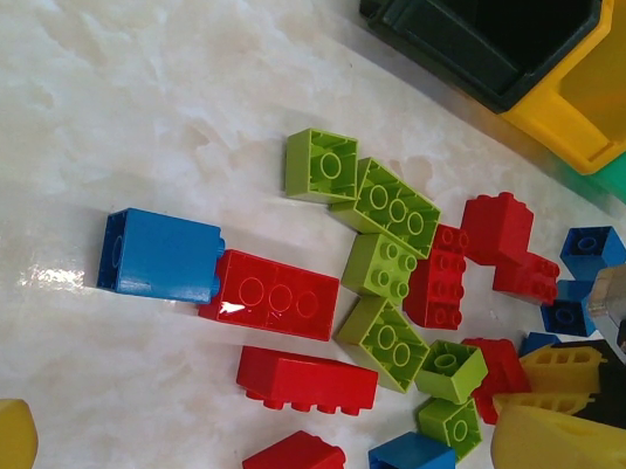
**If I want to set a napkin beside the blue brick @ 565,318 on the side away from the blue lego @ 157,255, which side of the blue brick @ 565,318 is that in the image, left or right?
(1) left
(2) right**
(2) right

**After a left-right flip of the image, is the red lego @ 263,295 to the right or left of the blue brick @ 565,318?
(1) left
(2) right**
(2) right

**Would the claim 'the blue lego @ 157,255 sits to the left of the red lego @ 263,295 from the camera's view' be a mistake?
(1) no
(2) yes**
(1) no

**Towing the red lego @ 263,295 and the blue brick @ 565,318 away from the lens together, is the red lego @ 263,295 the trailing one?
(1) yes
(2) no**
(1) yes

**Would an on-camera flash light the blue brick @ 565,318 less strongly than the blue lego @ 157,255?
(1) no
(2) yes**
(2) yes

